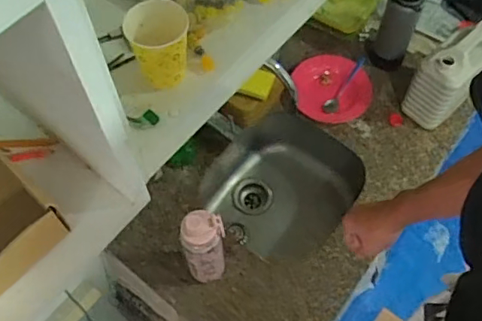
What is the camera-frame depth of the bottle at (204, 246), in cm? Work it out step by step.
Edge pixels: (201, 209), (202, 283)
Actual size across the view ≈ 15.2 cm
Size in the image = √((202 − 201)² + (283 − 209)²) = 74 px
Focal length ≈ 520 px
Distance from the camera = focal length × actual size / size in the image = 520 × 15.2 / 74 = 106.8 cm
